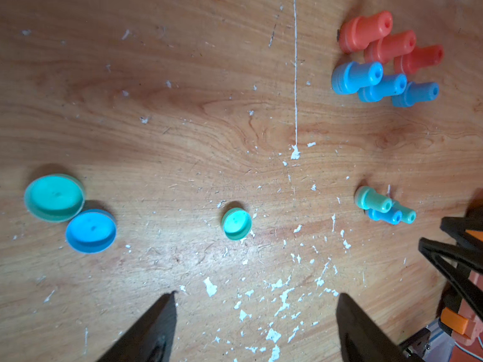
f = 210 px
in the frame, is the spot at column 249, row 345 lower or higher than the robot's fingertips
Lower
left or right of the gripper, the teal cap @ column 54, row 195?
Left
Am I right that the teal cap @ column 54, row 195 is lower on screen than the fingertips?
No
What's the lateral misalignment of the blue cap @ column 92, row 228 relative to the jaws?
10.6 centimetres to the left
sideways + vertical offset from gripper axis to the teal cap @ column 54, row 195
11.8 centimetres to the left, 2.5 centimetres up
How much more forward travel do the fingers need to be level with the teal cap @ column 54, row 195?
Roughly 4.8 centimetres
